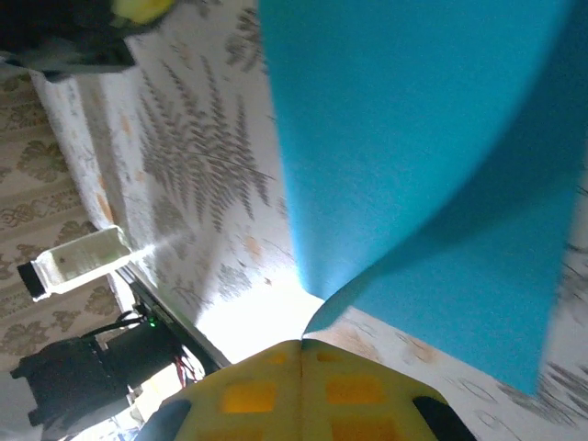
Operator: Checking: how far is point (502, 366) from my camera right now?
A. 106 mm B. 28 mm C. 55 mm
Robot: A.
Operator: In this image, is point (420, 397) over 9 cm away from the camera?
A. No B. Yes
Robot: A.
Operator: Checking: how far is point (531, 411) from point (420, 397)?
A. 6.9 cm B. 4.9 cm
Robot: A.
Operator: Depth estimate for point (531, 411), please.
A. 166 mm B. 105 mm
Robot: B.
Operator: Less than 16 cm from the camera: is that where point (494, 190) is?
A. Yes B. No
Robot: A.
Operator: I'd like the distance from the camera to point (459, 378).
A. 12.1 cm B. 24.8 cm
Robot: A.
